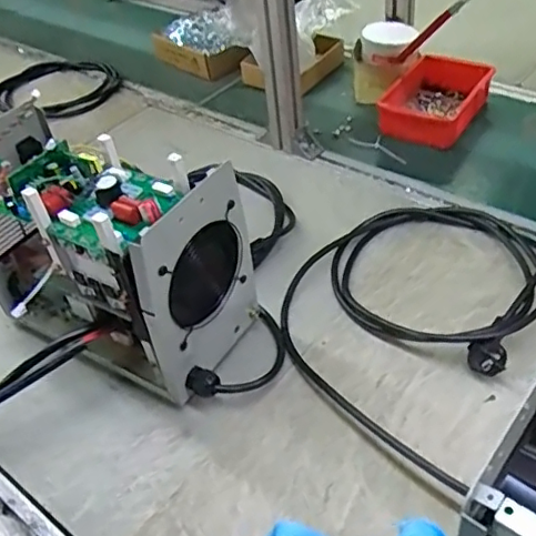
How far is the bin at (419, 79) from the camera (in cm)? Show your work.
Opposite edges: (387, 89), (480, 110)
Actual size: about 15.9 cm
Size in the image = sqrt((480 - 387)^2 + (110 - 89)^2) = 95 px
Focal length: about 640 px
Depth = focal length * actual size / size in the image = 640 * 15.9 / 95 = 107.1 cm
